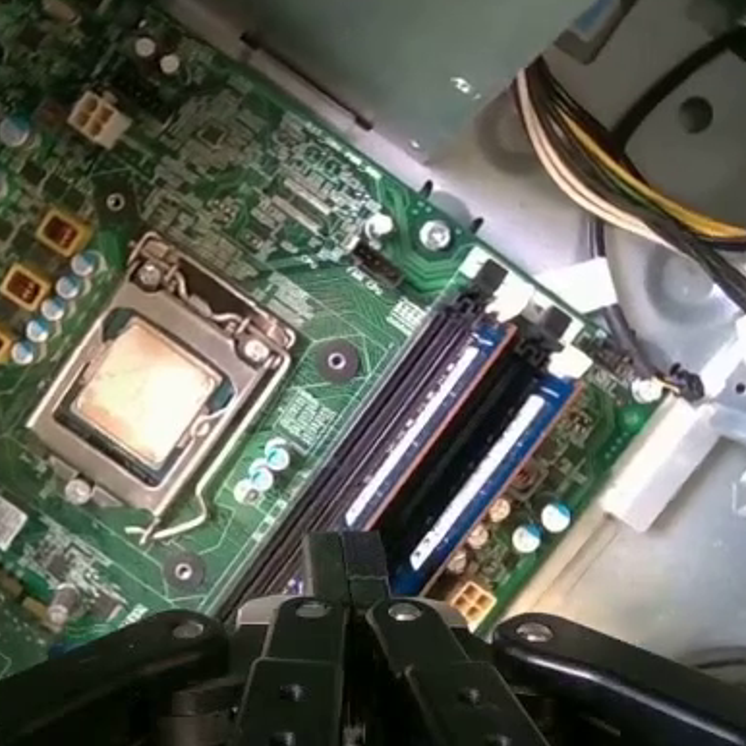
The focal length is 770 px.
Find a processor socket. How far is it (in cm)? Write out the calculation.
Pixel: (178, 364)
Endpoints: (94, 483), (227, 284)
Span in the image = √((227 - 94)² + (483 - 284)²) = 239 px
True span ≈ 6.7 cm
Depth = focal length × true span / span in the image = 770 × 6.7 / 239 = 21.6 cm
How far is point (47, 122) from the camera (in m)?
0.20
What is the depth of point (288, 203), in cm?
20.9
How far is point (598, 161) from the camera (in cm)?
20.0
